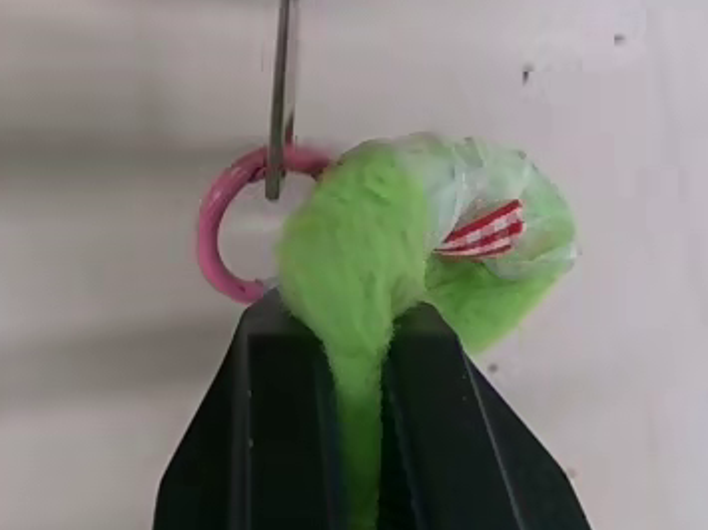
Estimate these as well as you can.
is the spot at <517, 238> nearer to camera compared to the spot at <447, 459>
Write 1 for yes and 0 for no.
0
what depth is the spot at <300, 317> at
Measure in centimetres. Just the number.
7.8
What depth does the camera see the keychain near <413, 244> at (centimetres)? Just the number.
8.4
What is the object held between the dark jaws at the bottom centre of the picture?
It is a fuzzy, bright green item that resembles a plush toy or piece of soft fabric.
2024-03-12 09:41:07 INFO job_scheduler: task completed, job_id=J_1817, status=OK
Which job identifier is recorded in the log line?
The job identifier is J_1817.
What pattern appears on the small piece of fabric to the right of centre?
A red and white checked pattern.
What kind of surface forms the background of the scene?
The background is a plain, pale surface with a few small dark marks.
